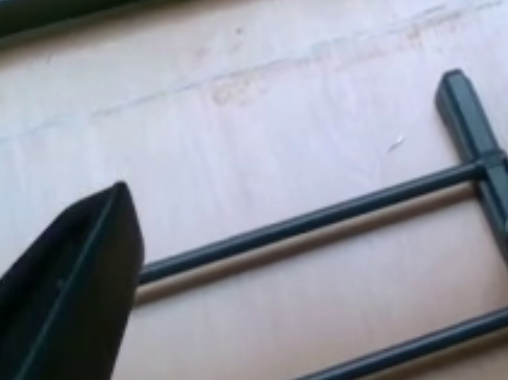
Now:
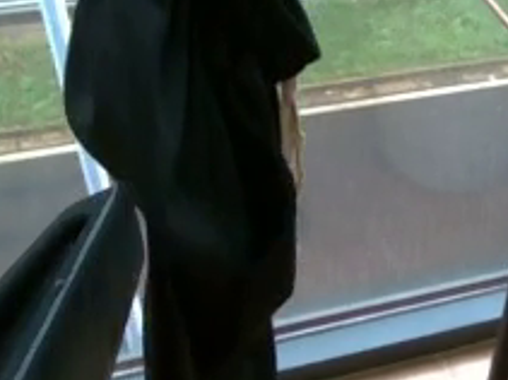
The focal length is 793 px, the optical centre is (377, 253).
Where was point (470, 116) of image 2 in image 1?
out of view
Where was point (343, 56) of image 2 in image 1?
out of view
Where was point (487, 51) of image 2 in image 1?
out of view
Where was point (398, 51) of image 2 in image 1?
out of view
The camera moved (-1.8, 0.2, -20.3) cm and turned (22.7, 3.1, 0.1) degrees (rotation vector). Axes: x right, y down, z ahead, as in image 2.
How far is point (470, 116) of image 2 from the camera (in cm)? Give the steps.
Match in image 1: out of view, so can't triangulate
Depth by eye ≈ 120.3 cm
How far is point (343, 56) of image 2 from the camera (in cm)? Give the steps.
Match in image 1: out of view, so can't triangulate
Depth by eye ≈ 106.3 cm
